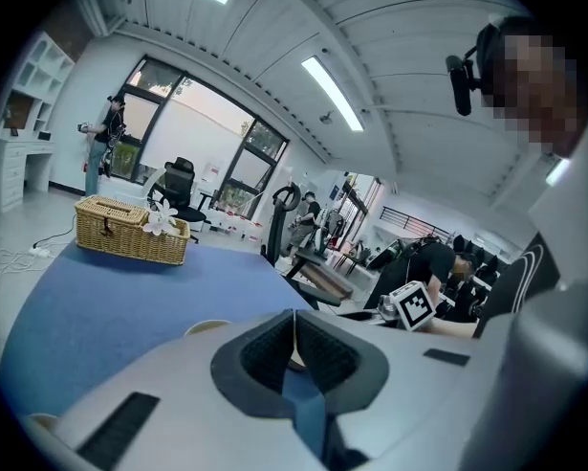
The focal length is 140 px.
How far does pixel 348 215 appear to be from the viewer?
477.4 cm

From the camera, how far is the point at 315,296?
0.670 m

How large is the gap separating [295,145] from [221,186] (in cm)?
190.1

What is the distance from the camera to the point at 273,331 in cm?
7.7

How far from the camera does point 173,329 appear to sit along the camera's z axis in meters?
0.178

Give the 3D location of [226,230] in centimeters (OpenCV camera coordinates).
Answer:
(-134.2, -10.7, 269.1)

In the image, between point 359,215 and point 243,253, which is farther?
point 359,215

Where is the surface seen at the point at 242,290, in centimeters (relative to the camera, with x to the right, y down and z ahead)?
(-15.1, 16.2, 39.4)

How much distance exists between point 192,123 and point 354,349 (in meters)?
3.316

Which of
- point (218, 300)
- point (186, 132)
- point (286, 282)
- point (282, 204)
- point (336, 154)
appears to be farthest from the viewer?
point (336, 154)

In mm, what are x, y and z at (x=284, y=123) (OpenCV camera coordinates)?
(-198, -2432, 2691)

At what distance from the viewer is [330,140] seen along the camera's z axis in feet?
9.383

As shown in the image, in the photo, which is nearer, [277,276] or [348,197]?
[277,276]

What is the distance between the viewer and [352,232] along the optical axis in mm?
4982

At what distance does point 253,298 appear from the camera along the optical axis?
38.6 centimetres

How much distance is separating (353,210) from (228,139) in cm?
422.5

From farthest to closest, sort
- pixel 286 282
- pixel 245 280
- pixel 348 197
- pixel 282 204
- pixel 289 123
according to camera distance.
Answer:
pixel 348 197, pixel 289 123, pixel 282 204, pixel 286 282, pixel 245 280

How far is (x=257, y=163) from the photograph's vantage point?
2.980 meters

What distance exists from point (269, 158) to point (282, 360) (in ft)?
11.625

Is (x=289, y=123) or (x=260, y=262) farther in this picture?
(x=289, y=123)

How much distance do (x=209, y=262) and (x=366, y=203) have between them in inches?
205.15

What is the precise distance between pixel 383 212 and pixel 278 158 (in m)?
4.029

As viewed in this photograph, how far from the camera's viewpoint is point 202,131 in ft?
6.708
